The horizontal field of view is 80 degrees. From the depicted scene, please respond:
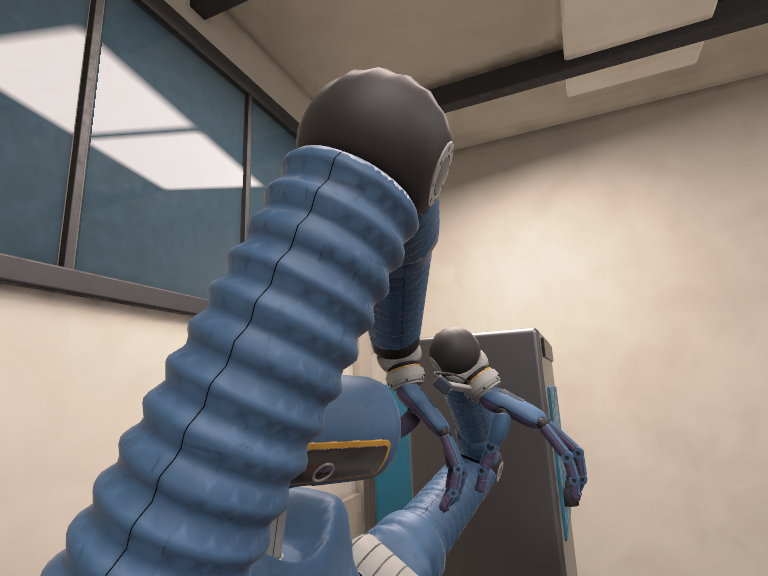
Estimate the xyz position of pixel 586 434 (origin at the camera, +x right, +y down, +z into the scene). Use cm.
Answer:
(138.0, 99.8, 310.9)

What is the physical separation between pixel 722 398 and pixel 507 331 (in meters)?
2.148

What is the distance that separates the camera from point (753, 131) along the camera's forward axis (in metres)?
3.054

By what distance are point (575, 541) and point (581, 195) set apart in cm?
241.3

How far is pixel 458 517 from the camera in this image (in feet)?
2.834

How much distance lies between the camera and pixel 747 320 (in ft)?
9.424

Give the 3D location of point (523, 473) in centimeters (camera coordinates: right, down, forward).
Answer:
(46.0, 61.1, 150.4)

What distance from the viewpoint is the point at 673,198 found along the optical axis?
10.399 ft

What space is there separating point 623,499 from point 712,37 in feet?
9.172

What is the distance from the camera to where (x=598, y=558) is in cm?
294.8

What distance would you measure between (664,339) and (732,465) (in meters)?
0.819

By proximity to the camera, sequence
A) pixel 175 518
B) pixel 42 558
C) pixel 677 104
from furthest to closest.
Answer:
pixel 677 104, pixel 42 558, pixel 175 518

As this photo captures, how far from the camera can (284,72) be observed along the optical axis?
2.891 meters

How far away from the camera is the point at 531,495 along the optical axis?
4.863ft

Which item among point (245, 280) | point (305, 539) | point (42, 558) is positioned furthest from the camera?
point (42, 558)

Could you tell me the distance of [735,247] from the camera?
2.971 meters

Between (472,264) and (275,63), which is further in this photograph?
(472,264)

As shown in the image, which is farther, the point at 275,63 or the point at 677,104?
the point at 677,104

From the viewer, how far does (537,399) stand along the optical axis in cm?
153.0

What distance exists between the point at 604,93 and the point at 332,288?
11.930ft

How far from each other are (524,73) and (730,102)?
155.1cm

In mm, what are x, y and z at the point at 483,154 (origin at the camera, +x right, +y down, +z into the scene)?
(828, -1111, 3798)

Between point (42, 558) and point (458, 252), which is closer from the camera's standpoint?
point (42, 558)
